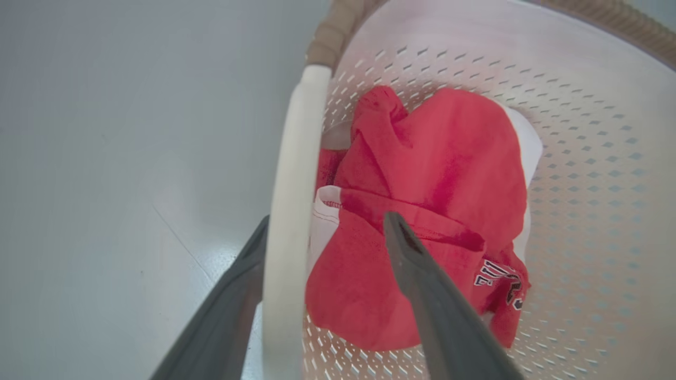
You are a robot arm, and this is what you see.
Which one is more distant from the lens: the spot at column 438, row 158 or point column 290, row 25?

Point column 290, row 25 is the more distant one.

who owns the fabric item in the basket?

can't tell from the photo

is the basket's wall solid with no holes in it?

no, it's perforated

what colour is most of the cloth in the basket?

It's mostly red.

